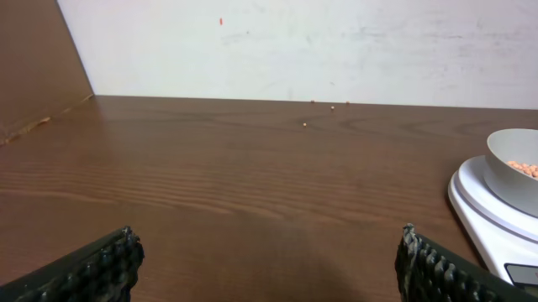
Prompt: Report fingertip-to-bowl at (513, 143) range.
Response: approx. 36.3 centimetres

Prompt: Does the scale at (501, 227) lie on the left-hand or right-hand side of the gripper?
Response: right

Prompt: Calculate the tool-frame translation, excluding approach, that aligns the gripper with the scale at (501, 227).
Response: right: 22.7 centimetres, down: 11.2 centimetres

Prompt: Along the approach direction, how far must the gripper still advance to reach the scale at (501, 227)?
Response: approx. 13.6 centimetres

